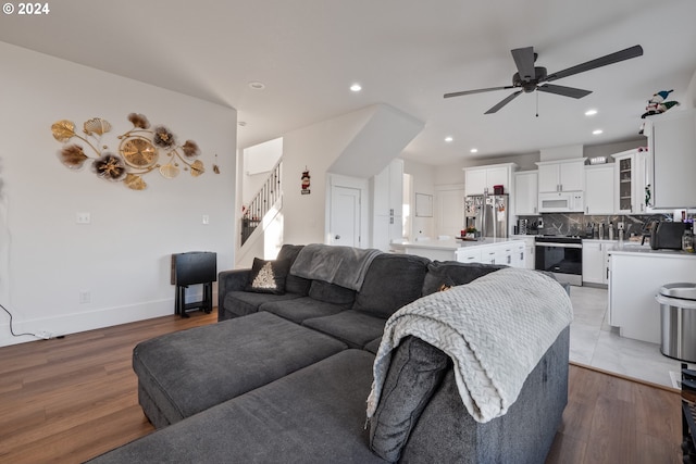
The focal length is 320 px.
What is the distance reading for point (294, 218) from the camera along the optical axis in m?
5.61

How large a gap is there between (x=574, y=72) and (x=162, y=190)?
14.5 ft

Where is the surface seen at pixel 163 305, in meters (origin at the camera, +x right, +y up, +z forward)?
(-2.27, -0.91, 3.89)

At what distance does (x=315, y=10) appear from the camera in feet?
7.86

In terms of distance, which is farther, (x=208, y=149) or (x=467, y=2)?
(x=208, y=149)

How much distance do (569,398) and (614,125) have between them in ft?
16.3

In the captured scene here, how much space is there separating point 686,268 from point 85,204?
5.97 metres

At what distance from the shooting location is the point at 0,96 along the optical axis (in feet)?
9.47

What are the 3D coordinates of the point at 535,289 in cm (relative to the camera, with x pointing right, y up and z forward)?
(78, -24, 132)

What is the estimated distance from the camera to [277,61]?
10.4 ft

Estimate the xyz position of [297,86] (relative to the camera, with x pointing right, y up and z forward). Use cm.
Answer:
(-60, 173, 375)

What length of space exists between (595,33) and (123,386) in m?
4.58

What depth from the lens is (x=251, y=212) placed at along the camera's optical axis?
26.0ft

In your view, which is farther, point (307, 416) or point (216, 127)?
point (216, 127)

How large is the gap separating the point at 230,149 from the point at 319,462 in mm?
4313

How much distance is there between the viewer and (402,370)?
939mm

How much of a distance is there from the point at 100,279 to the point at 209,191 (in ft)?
5.20

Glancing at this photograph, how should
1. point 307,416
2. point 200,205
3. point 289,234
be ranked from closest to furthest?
1. point 307,416
2. point 200,205
3. point 289,234

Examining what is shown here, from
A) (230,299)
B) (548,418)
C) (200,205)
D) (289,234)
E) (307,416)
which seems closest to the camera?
(307,416)

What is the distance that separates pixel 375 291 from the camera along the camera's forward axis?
243 cm

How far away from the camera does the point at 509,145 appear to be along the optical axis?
6430mm

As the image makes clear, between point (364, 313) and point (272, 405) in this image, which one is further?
point (364, 313)

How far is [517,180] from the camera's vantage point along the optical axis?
7055 mm
